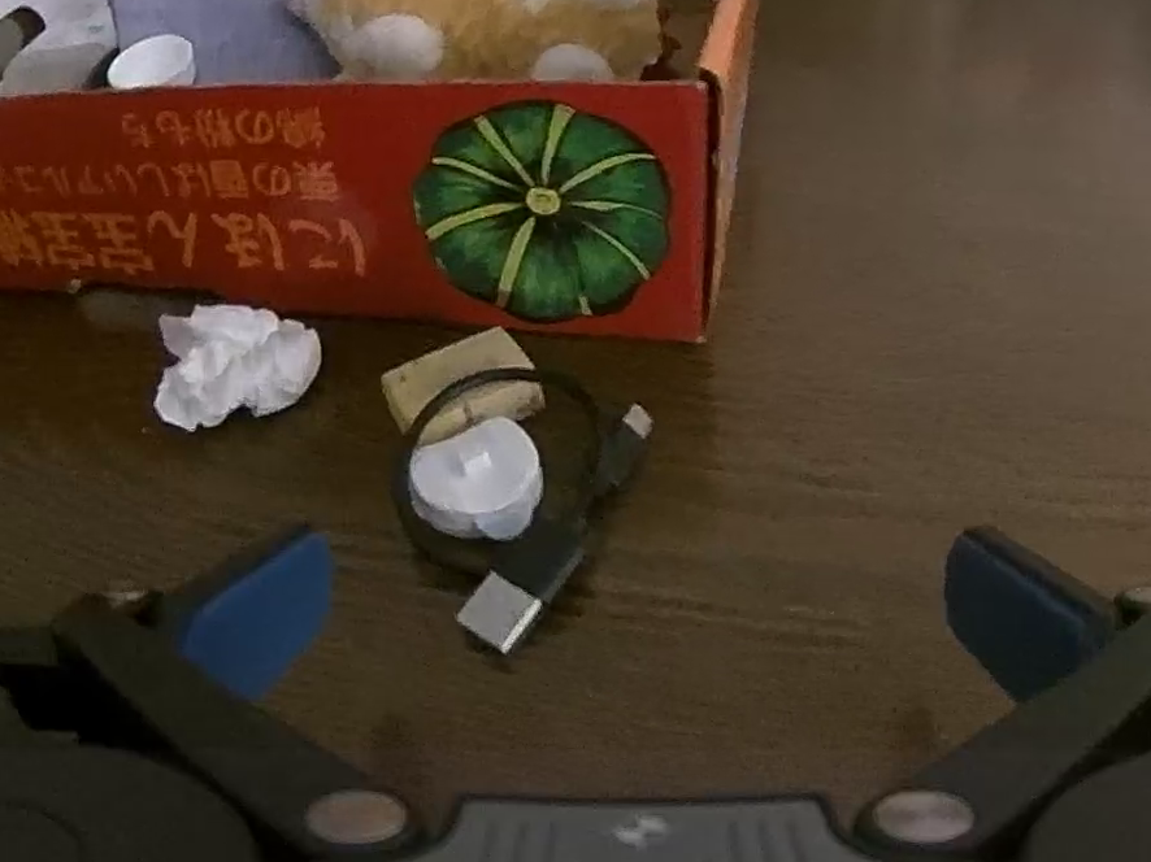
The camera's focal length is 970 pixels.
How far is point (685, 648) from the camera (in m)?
0.17
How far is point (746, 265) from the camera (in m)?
0.27
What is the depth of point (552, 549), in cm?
18.2
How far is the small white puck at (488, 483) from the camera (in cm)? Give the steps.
Real size ≈ 2.8 cm
Endpoints: (414, 513), (541, 463)
Size in pixels = sqrt((541 - 414)^2 + (513 - 463)^2) = 136 px
Depth = focal length * real size / size in pixels = 970 * 2.8 / 136 = 20.0 cm
